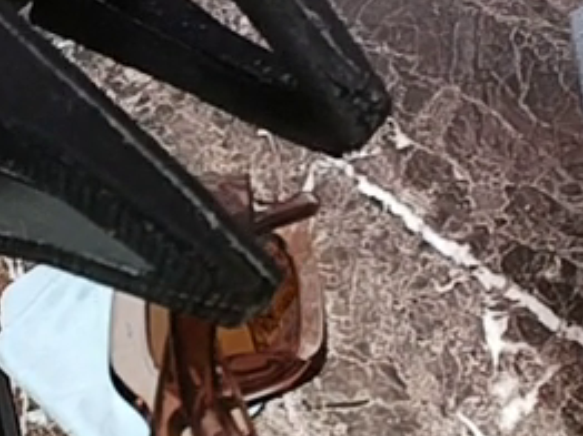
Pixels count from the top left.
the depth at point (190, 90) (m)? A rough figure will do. Roughly 0.14 metres.
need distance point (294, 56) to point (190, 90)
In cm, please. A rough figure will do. Roughly 3 centimetres.
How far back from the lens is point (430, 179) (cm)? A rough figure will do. Roughly 30 centimetres.
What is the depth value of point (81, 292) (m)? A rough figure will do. Roughly 0.35 metres.
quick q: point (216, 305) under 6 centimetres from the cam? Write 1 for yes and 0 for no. 0
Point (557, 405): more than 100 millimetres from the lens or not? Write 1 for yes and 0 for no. 1
